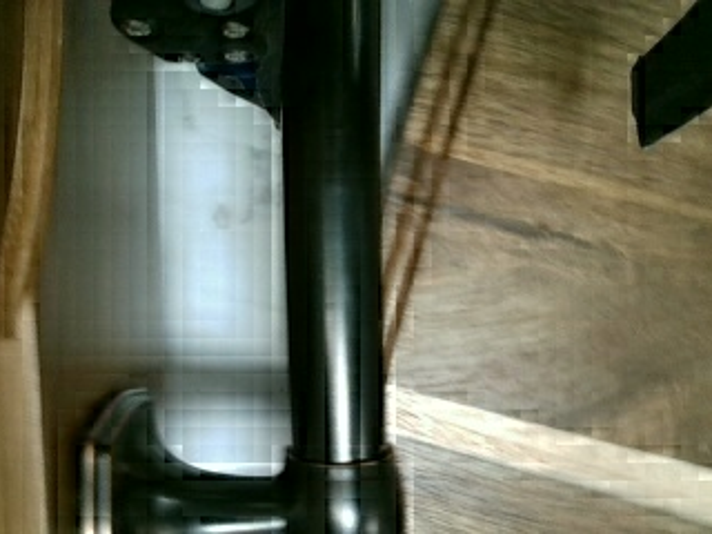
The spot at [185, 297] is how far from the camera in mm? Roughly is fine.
217
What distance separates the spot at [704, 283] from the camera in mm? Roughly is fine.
219
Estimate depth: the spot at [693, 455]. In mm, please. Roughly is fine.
220
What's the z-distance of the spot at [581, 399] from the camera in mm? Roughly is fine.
217
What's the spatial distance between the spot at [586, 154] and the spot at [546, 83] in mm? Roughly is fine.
25
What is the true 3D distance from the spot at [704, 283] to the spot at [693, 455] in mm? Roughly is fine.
54
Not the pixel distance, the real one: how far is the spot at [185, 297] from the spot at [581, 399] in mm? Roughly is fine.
128
